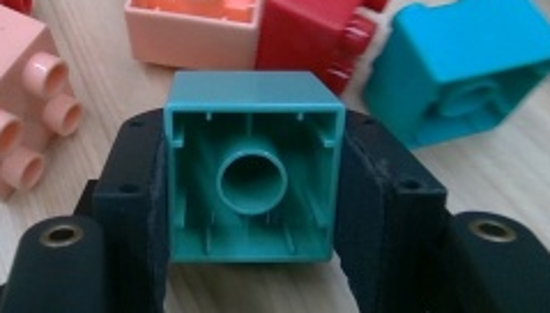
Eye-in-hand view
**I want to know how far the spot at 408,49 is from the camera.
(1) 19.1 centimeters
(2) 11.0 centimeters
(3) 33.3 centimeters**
2

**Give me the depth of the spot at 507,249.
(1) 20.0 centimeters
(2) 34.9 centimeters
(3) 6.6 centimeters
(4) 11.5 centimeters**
3

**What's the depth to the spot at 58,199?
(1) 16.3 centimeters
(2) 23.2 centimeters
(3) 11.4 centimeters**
3

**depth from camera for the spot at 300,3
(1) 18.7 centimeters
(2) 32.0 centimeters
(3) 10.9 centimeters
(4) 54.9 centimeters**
3

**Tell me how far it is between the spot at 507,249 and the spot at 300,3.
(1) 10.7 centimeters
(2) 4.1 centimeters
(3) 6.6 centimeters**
3

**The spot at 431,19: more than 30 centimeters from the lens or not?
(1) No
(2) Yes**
1

